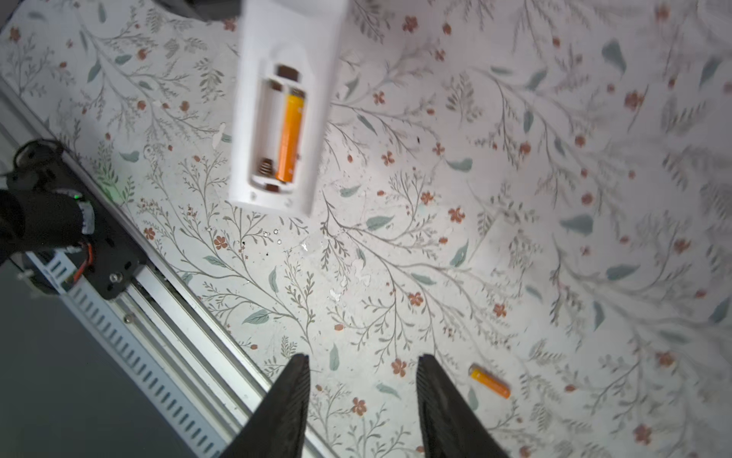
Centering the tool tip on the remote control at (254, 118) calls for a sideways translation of 2.1 inches left.
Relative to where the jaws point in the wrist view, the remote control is 2.9 inches up.
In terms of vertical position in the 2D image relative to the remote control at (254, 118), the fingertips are further down.
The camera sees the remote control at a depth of 5.2 inches.
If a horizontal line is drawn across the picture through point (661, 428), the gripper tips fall above it.
